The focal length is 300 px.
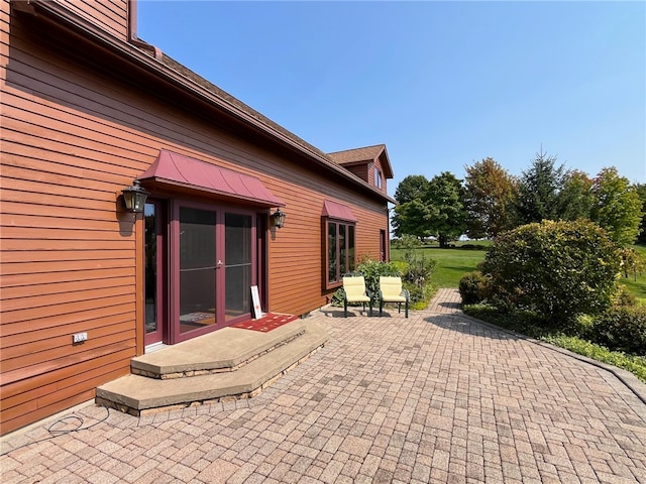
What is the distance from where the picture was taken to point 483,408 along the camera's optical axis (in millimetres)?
3215

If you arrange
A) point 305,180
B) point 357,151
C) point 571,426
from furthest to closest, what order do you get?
point 357,151 → point 305,180 → point 571,426

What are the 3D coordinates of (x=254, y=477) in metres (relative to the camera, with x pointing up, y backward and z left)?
(-1.74, -2.20, 0.50)

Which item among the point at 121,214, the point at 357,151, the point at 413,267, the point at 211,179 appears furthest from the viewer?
the point at 357,151

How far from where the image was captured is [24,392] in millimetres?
2738

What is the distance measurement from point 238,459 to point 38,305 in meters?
2.39

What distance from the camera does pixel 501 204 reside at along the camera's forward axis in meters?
29.6

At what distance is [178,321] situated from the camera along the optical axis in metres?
4.27

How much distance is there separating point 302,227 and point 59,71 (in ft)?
17.1

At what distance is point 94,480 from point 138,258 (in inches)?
91.8

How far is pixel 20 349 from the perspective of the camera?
8.98ft

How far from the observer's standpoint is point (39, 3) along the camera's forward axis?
2.60 metres

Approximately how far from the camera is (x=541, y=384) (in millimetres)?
3820

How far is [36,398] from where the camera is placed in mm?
2830

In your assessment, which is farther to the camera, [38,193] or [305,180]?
[305,180]

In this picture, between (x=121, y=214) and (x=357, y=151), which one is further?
(x=357, y=151)

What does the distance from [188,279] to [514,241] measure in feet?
21.3

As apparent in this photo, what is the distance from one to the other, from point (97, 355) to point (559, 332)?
7.75 m

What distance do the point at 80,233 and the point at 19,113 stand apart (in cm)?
120

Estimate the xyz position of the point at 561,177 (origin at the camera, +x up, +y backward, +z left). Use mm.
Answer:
(2474, -11508, -9213)

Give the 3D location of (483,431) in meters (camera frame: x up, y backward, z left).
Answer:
(-1.78, -2.80, -1.51)

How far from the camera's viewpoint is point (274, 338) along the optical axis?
4.62m

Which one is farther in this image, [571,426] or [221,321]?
[221,321]
